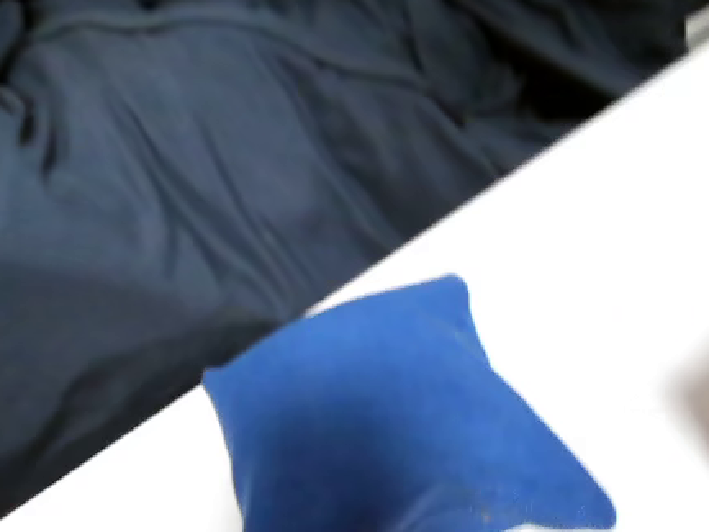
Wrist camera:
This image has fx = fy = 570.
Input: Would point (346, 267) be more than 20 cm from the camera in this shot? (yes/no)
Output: yes
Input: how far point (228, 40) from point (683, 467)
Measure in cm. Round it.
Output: approx. 29 cm
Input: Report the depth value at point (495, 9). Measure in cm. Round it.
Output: approx. 38 cm
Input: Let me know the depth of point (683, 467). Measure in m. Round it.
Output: approx. 0.15 m
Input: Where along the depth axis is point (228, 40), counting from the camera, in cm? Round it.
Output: approx. 33 cm
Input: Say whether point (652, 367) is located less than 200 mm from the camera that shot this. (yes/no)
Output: yes
